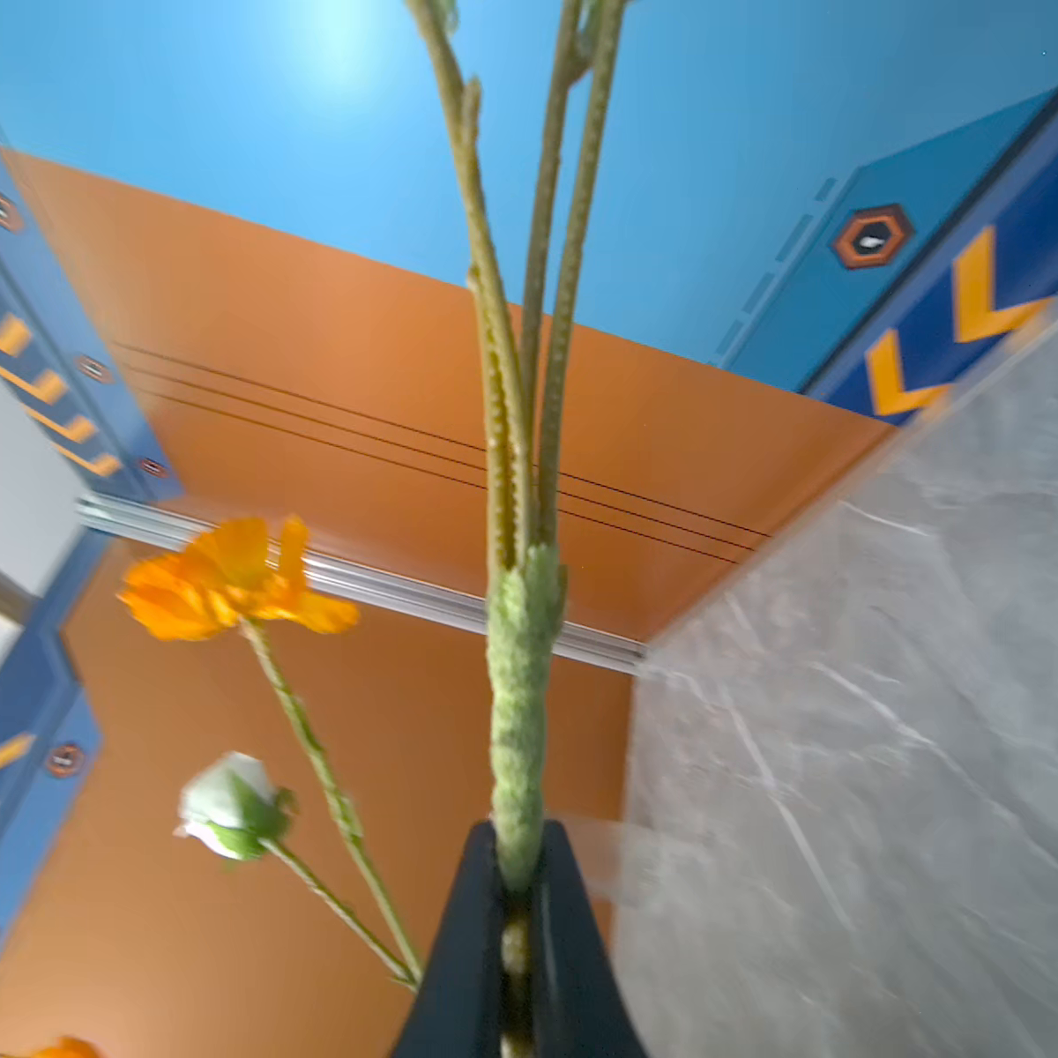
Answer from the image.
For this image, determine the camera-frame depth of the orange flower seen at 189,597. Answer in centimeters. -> about 18.0 centimeters
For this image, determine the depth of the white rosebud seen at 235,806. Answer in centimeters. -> about 34.9 centimeters
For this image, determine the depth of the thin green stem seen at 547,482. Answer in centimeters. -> about 8.0 centimeters
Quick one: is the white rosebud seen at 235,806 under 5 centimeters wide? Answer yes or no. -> no
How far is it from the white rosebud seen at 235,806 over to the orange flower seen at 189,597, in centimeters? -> about 22.7 centimeters
